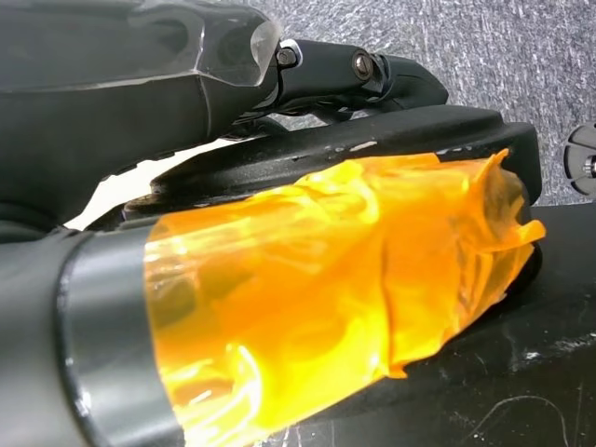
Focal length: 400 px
From the camera, how far is the point at 569,88? 0.903 metres
What's the camera's distance to the point at 533,51? 0.937 metres
Depth of the point at 395,144 from the viewer? 0.093 metres
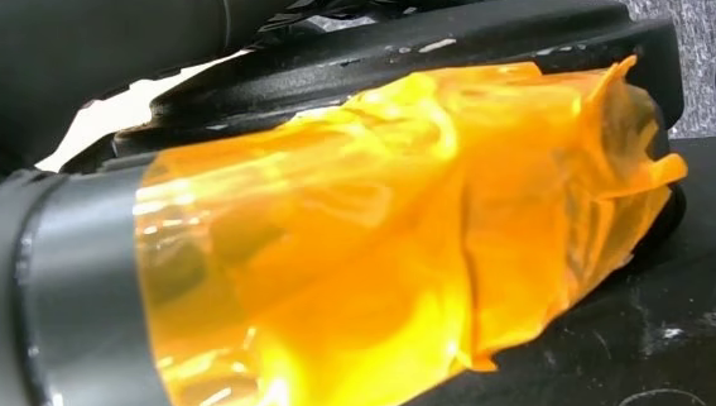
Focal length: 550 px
From the camera, how far is the point at 546,367? 0.095 metres
What's the camera's distance to the point at 558,357? 0.095 metres
Depth of the point at 633,325 from the viewer? 0.097 metres
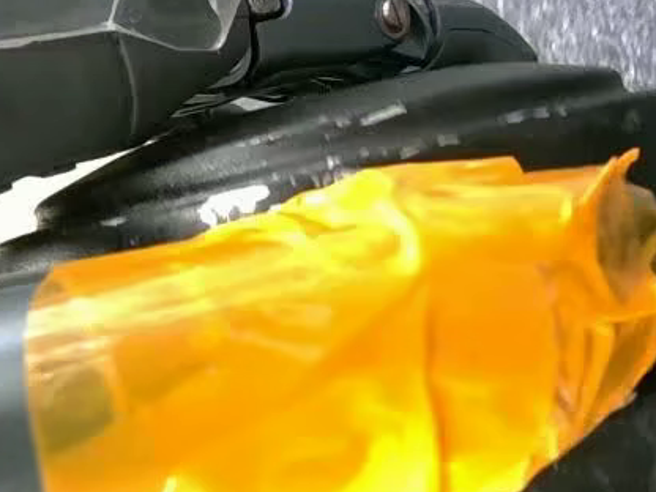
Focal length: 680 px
From the camera, how far is the point at 622,49? 1.046 metres
What's the camera's distance to the point at 634,478? 0.094 metres
Depth of the point at 590,133 from the viewer? 0.102 metres
